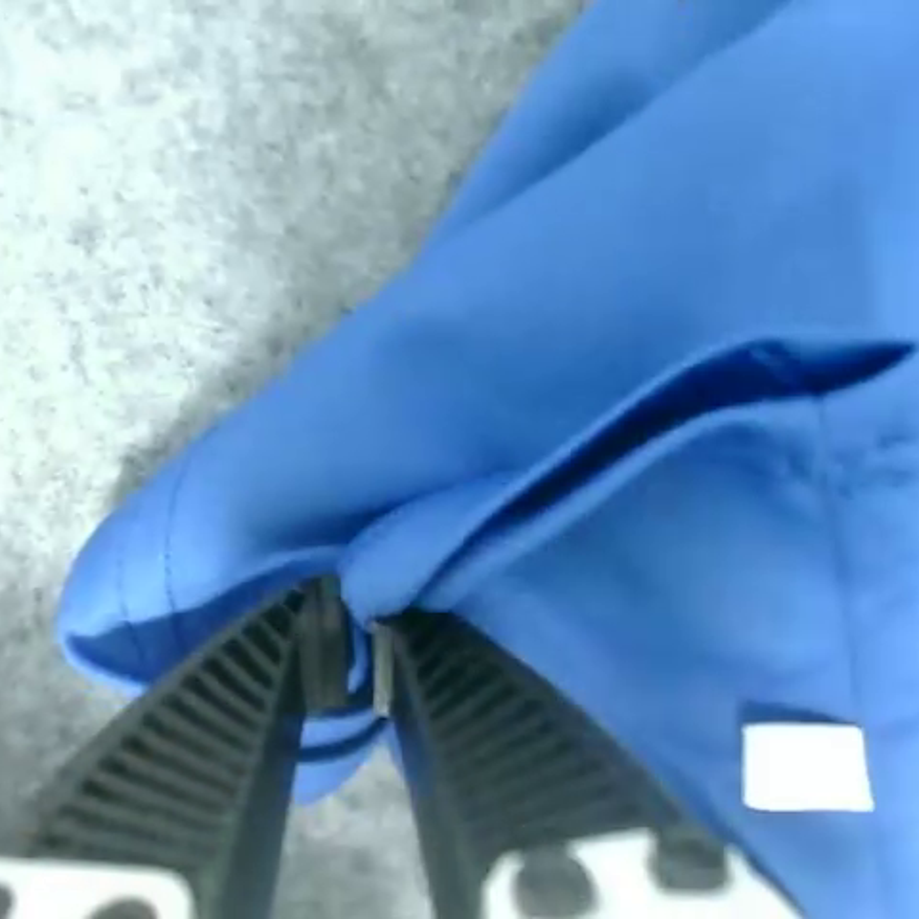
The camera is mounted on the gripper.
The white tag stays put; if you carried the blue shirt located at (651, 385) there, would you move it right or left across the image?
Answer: right
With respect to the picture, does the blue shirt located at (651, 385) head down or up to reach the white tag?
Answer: down
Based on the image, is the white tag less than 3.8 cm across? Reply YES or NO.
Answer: YES
